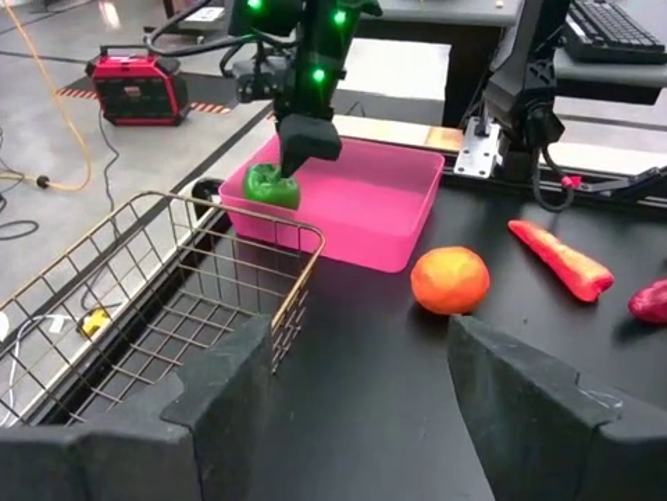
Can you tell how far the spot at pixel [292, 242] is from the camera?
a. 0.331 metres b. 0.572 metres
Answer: b
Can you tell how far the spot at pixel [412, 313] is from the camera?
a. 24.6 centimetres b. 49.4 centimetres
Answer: b
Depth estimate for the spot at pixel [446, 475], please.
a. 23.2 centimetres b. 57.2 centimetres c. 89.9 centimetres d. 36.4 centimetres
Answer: d
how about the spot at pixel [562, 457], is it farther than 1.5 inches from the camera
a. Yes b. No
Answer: a
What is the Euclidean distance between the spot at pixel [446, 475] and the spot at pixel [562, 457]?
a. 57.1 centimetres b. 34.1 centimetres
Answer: b
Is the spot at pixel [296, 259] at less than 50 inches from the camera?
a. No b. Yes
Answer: b
